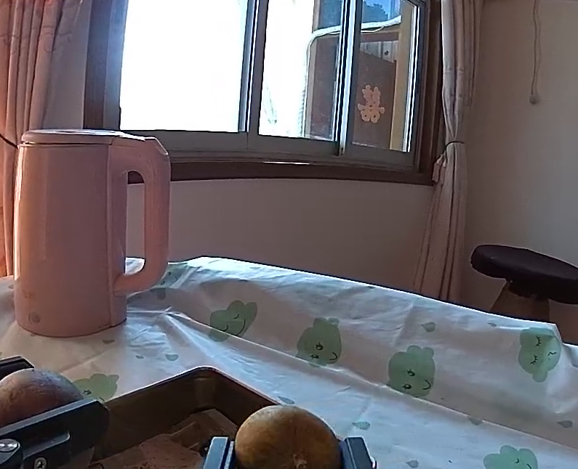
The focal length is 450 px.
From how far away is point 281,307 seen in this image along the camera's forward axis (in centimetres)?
44.8

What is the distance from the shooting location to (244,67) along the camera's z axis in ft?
4.993

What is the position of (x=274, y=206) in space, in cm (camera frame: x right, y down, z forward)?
(-5.2, -10.2, 161.0)

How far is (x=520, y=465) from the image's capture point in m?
0.267

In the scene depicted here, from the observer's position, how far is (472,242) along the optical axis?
8.006 feet

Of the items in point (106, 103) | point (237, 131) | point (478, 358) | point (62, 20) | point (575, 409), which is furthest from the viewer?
point (237, 131)

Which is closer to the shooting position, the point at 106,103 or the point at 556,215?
the point at 106,103

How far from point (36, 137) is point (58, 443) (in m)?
0.374

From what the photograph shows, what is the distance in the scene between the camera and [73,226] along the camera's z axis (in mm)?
417

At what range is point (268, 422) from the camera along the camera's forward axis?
0.345 ft

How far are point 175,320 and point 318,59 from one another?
5.294ft

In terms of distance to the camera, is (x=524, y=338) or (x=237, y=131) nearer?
(x=524, y=338)

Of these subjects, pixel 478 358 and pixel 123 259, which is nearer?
pixel 478 358

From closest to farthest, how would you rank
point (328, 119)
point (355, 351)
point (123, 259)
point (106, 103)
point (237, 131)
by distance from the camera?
point (355, 351), point (123, 259), point (106, 103), point (237, 131), point (328, 119)

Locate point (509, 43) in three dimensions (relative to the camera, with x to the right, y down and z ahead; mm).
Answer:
(1248, -1181, 2218)

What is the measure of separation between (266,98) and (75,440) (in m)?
1.625

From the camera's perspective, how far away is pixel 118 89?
3.809ft

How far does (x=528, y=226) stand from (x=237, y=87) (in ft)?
5.584

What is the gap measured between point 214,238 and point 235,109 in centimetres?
47.4

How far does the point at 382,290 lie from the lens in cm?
44.8

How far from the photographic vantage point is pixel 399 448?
0.933ft

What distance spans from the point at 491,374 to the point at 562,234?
2176 millimetres

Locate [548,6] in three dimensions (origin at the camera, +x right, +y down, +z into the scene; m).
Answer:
(1.449, -1.416, 2.020)
